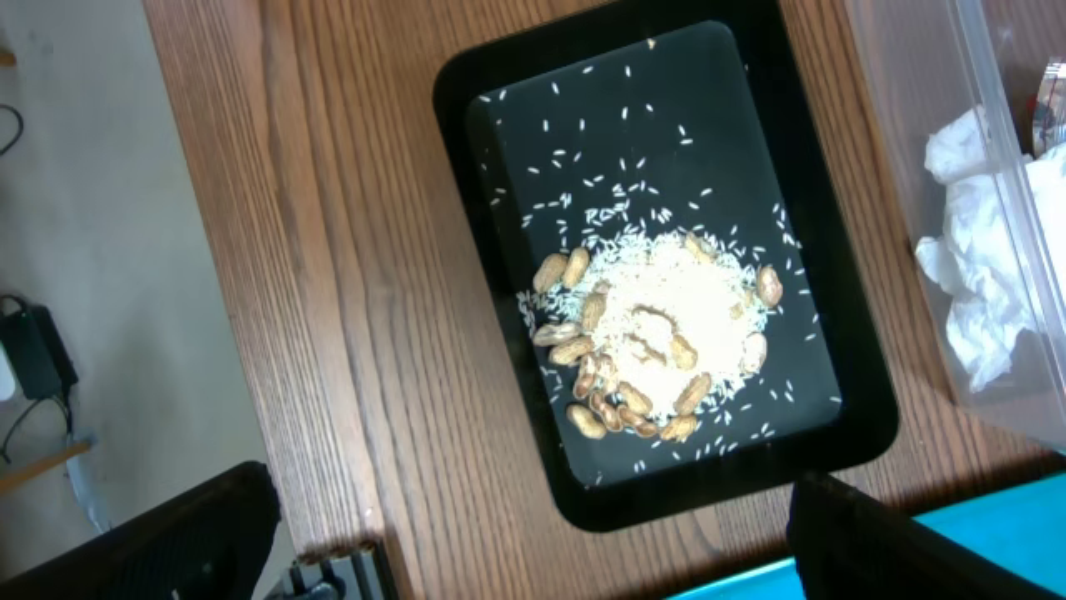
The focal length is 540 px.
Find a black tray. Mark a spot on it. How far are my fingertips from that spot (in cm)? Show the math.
Where the fingertips would meet: pixel (528, 493), depth ≈ 9.5 cm
Black tray: pixel (717, 77), depth ≈ 31.7 cm
Ahead = object depth − fingertip depth = 31.7 − 9.5 = 22.2 cm
Right of the fingertips ≈ 10.8 cm
Down from the fingertips ≈ -16.6 cm
Straight-line distance = √(ahead² + right² + down²) = √(22.2² + 10.8² + (-16.6)²) = 29.7 cm
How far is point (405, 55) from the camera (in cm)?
33.0
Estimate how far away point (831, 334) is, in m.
0.314
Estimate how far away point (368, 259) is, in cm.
33.6
